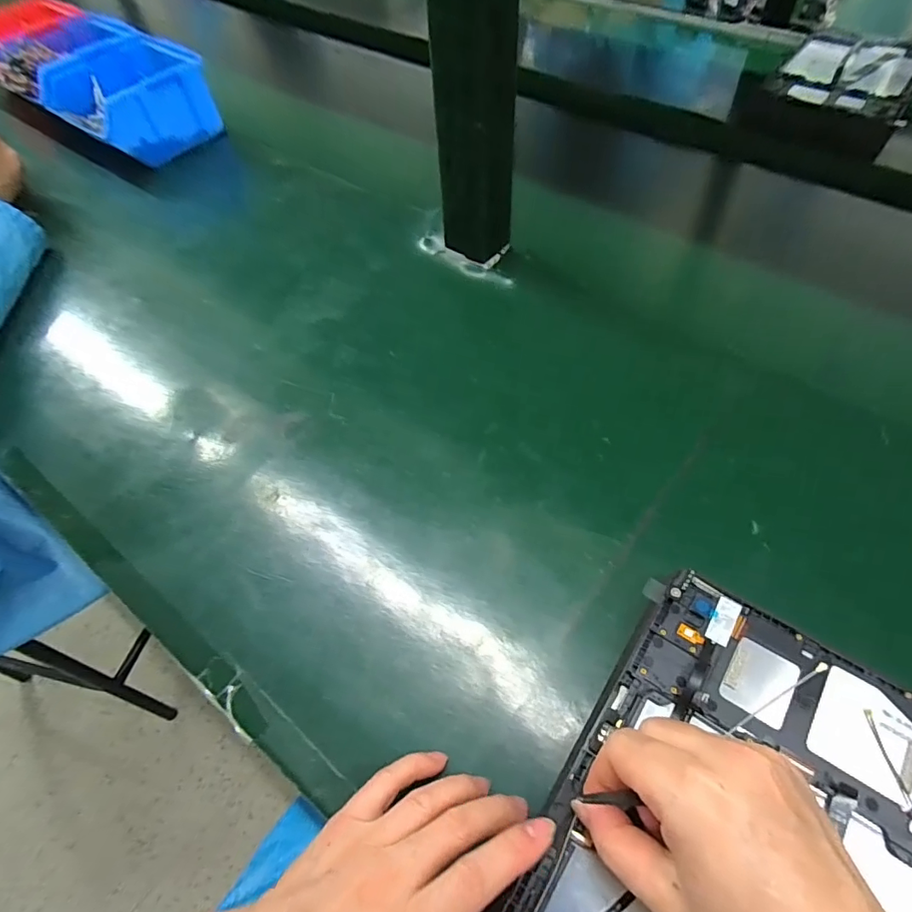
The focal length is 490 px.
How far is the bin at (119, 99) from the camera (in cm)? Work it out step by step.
Edges: (49, 112), (197, 55)
True size ≈ 17.1 cm
Size in pixels = √((197 − 49)² + (112 − 55)²) = 159 px
Depth = focal length × true size ÷ size in pixels = 490 × 17.1 ÷ 159 = 52.7 cm
